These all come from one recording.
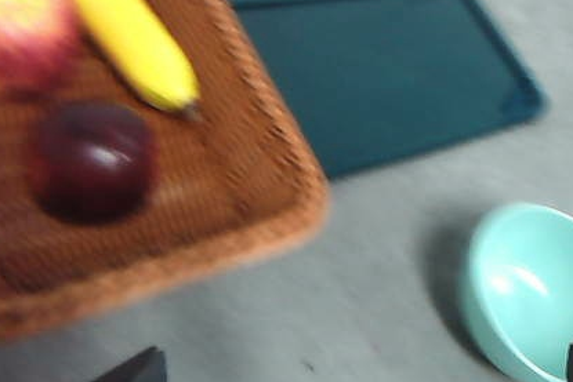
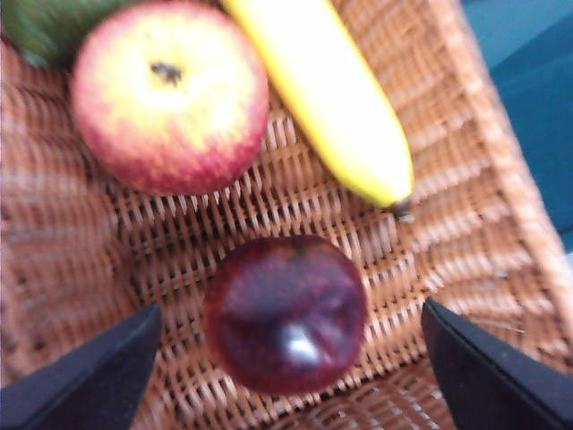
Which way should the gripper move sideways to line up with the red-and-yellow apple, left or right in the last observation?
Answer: Left.
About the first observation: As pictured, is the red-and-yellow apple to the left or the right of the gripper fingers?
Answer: Left.
